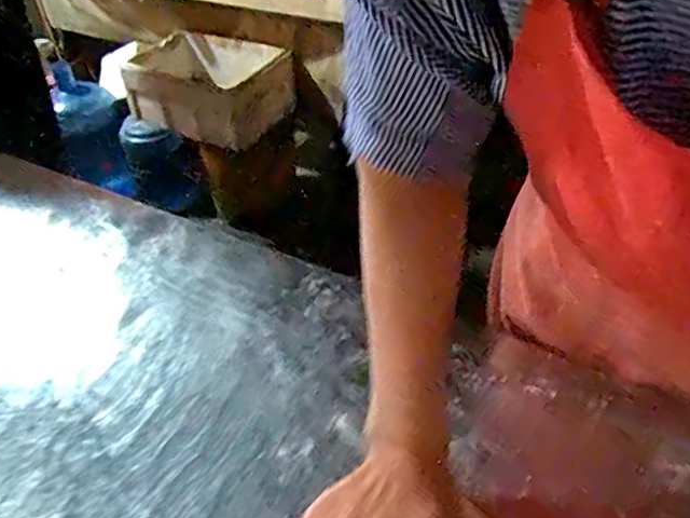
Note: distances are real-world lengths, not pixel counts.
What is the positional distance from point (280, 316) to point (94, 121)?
1.662 meters

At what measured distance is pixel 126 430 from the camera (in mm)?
498

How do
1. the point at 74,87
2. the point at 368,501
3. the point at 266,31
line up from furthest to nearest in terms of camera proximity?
1. the point at 74,87
2. the point at 266,31
3. the point at 368,501

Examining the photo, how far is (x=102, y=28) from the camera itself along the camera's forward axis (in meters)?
1.943

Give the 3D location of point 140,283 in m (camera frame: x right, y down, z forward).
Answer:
(-0.208, 0.025, 0.611)

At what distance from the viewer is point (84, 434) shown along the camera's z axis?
496 millimetres

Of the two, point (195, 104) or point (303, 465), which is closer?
point (303, 465)

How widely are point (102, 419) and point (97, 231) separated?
0.262 m

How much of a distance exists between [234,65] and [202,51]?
0.385ft

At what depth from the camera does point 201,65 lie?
5.742 ft

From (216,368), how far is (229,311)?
70mm

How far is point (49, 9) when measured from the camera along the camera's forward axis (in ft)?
5.894

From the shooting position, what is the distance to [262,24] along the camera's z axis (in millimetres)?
1588

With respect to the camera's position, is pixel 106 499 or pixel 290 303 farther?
pixel 290 303

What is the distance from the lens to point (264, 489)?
458 mm

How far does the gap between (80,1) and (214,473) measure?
1.833m

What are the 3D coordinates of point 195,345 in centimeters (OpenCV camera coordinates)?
(-13.5, 7.8, 54.9)

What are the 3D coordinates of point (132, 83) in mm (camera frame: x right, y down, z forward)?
(-582, -477, 1602)

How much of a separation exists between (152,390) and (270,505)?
146mm

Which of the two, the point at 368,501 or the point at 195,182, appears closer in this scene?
the point at 368,501

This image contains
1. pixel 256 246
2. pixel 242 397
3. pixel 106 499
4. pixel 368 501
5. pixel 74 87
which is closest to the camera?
pixel 368 501

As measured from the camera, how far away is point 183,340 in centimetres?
55.3

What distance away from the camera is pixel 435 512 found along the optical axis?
38.1cm
